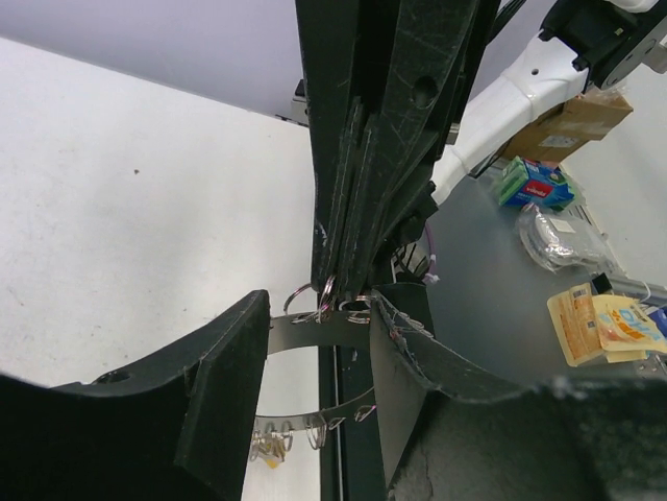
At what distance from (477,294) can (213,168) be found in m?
0.42

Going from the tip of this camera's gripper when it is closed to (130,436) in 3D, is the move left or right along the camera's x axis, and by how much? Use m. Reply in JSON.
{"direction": "left", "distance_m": 0.021}

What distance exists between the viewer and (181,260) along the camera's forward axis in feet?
1.52

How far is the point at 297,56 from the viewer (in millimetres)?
652

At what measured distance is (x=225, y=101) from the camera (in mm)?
704

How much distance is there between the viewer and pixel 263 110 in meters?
0.72

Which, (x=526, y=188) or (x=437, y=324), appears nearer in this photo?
(x=437, y=324)

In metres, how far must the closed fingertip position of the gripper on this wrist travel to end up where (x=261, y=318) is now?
0.02

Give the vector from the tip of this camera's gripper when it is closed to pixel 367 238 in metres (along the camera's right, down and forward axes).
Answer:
(0.018, -0.023, 0.002)

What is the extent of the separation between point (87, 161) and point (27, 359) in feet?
0.82

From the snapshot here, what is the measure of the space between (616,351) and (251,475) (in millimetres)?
507

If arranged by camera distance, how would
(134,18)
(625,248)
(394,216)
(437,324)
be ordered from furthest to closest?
(625,248), (134,18), (437,324), (394,216)

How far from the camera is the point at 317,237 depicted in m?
0.16

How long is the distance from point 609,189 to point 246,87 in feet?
8.00

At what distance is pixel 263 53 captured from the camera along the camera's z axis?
64.5 cm

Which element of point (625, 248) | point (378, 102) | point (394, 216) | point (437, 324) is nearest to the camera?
point (378, 102)

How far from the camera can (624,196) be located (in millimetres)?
2256

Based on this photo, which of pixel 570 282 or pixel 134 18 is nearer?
pixel 134 18

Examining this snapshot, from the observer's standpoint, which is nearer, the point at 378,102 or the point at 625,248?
the point at 378,102

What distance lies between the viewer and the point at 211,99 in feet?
2.12

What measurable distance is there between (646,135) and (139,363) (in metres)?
2.77

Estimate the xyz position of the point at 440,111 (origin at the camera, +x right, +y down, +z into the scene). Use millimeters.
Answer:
(42, -55, 157)

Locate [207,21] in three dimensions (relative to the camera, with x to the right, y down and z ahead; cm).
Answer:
(-18.3, -34.6, 60.2)

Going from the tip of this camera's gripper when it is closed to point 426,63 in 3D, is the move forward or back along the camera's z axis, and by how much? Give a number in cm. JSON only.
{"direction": "back", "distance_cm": 2.6}

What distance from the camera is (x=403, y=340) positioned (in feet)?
0.32

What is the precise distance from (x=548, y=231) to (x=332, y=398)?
47.3cm

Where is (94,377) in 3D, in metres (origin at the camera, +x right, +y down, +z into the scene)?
(-0.212, 0.109, 0.363)
